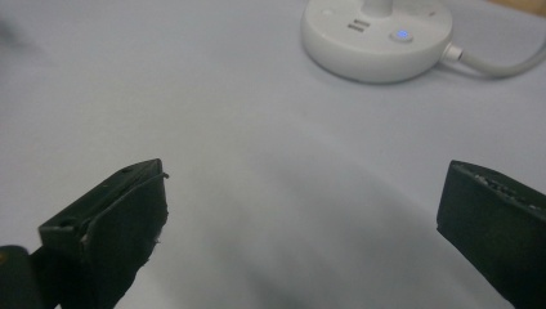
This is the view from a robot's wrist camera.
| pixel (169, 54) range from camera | 24.8 centimetres. |
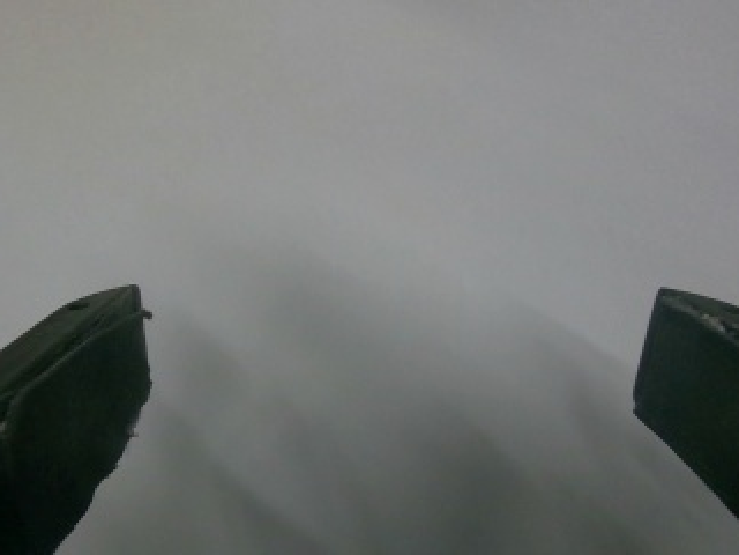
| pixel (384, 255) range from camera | 14.6 centimetres. |
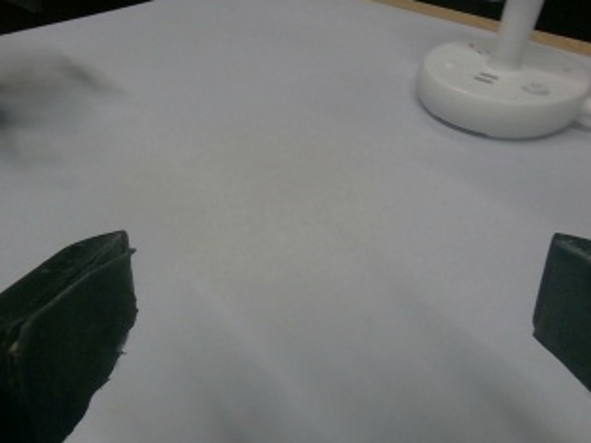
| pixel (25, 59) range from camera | 40.5 centimetres. |
